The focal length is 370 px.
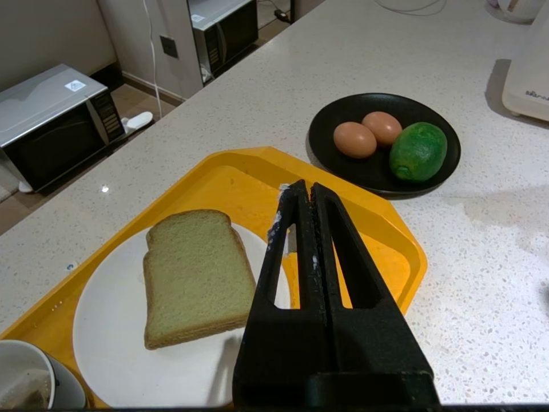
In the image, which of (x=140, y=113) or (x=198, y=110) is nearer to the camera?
(x=198, y=110)

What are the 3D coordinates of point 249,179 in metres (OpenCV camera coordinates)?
(-0.032, -0.034, 0.492)

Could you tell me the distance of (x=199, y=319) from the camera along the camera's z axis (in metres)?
0.34

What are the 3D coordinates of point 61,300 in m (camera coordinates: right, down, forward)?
(-0.220, 0.098, 0.382)

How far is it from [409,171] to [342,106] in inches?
7.01

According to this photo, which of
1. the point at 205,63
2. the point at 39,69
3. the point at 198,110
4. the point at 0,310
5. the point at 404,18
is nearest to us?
the point at 0,310

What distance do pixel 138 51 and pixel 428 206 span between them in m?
1.93

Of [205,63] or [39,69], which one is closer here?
[39,69]

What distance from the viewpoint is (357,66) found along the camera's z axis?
67.3 cm

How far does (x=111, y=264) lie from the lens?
391mm

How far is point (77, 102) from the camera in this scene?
1611 millimetres

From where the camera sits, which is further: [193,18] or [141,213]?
[193,18]

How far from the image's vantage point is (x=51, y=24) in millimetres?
1701

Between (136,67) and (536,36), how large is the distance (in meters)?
2.02

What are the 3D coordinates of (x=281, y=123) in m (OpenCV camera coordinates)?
(0.010, -0.125, 0.570)

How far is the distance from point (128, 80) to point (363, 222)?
2.18 m

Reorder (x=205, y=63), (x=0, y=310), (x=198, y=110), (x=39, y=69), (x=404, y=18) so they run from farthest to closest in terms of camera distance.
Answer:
(x=205, y=63)
(x=39, y=69)
(x=404, y=18)
(x=198, y=110)
(x=0, y=310)

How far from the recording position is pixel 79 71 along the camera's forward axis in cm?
194.0

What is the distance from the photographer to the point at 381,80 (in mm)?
641

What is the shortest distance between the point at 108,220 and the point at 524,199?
518 millimetres

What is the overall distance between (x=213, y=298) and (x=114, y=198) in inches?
8.43

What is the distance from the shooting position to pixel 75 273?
0.39 meters

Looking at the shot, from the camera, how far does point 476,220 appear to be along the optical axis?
1.474ft
